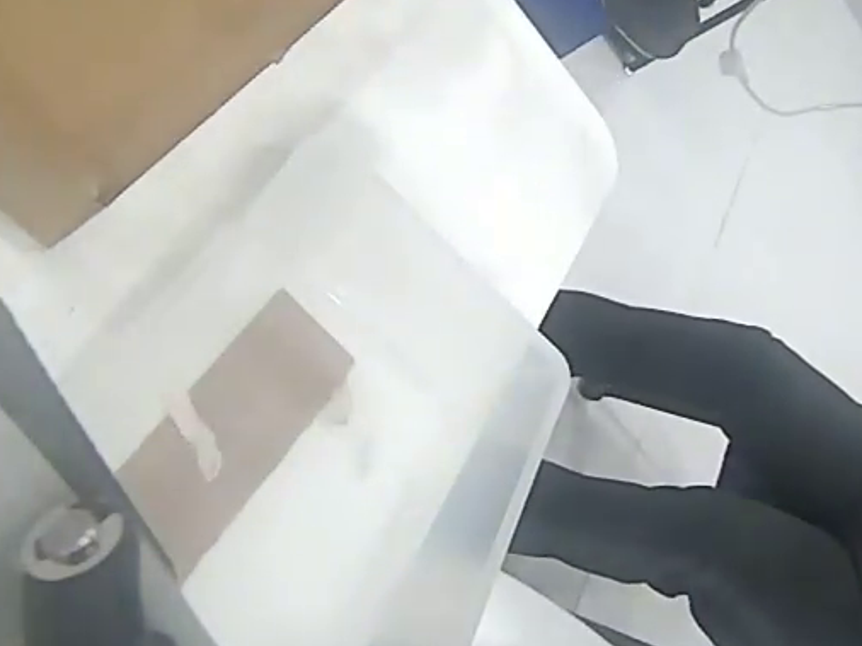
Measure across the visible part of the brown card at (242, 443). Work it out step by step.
Physical size ≈ 5.9 cm
Opposite edges: (187, 397), (274, 469)
Size in the image = √((274 - 187)² + (469 - 397)²) = 113 px
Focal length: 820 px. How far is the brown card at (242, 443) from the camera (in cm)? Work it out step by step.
Depth = focal length · physical size / size in the image = 820 · 5.9 / 113 = 42.8 cm
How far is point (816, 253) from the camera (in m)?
2.626
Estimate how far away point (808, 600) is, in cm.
113.5
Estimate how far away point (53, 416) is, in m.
0.087
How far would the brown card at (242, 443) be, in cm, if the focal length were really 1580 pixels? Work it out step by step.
Depth = focal length · physical size / size in the image = 1580 · 5.9 / 113 = 82.5 cm
